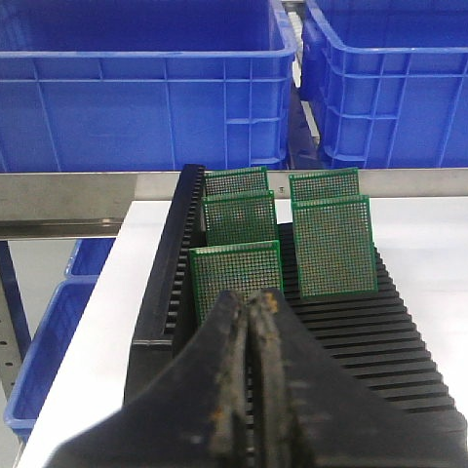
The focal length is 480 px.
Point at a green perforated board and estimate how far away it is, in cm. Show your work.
Position in the image: (335, 253)
Edges: (329, 199), (339, 293)
Apparent span = sqrt((339 - 329)**2 + (293 - 199)**2) = 95 px
True span ~ 7.4 cm
Depth = focal length * true span / apparent span = 480 * 7.4 / 95 = 37.4 cm
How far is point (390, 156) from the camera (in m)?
0.594
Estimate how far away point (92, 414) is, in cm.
31.8
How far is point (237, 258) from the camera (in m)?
0.317
